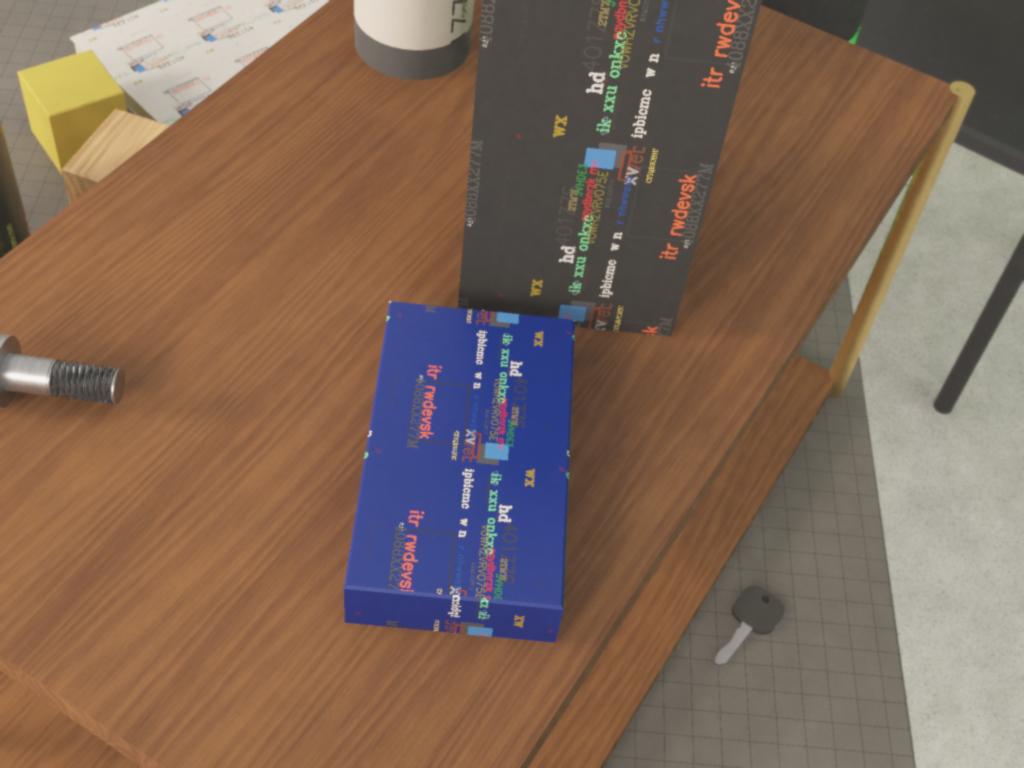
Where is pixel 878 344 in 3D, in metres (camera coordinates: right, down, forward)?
(0.547, -0.059, 2.020)

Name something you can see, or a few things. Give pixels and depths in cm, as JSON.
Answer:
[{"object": "key", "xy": [752, 618], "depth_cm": 63.5}, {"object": "bolt", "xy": [55, 377], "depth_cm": 41.9}]

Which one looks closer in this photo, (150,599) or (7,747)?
(150,599)

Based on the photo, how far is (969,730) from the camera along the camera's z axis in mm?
1634

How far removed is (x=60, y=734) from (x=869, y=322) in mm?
425

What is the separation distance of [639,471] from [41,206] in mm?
472

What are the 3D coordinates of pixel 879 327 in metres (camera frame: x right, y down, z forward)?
(0.554, -0.085, 2.042)

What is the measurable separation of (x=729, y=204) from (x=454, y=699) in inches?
9.09

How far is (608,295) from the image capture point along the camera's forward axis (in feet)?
1.49

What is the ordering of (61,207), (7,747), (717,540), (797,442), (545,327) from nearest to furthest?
(545,327), (7,747), (717,540), (797,442), (61,207)

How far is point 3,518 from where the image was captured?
0.40 meters

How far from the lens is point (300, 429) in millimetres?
432

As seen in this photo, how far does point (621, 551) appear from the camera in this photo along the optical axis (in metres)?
0.41

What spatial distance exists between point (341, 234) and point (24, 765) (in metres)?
0.26

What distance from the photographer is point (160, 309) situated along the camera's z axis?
459mm

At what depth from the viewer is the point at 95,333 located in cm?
45.0

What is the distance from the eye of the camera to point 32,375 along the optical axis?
417 millimetres

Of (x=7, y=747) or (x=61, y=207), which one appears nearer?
(x=7, y=747)
